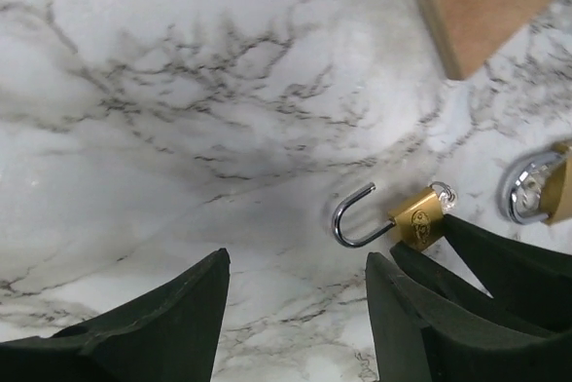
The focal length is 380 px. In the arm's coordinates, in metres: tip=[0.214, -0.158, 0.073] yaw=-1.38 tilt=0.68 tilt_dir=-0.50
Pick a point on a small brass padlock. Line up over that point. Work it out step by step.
Small brass padlock: pixel (552, 188)
Spot straight below the gripper: (249, 212)
Error right in the image ~ 0.242 m
Error up in the image ~ -0.019 m (as if seen from straight overhead; perspective puts the point's pixel above the landing spot)
Image right, in the arm's axes = (cos(yaw), sin(yaw)) = (cos(-1.38), sin(-1.38)) = (0.190, -0.982)
Image up, in the arm's axes = (-sin(yaw), cos(yaw)) = (0.982, 0.190)
Move = error right * image right + error up * image up = 0.242 * (0.190, -0.982) + (-0.019) * (0.982, 0.190) = (0.027, -0.241) m
New position = tip + move = (0.214, -0.158) + (0.027, -0.241) = (0.241, -0.399) m
Length of the move = sqrt(0.027**2 + (-0.241)**2) = 0.243 m
Lined up before the move (within 0.02 m)? 0.243 >= 0.02, so no
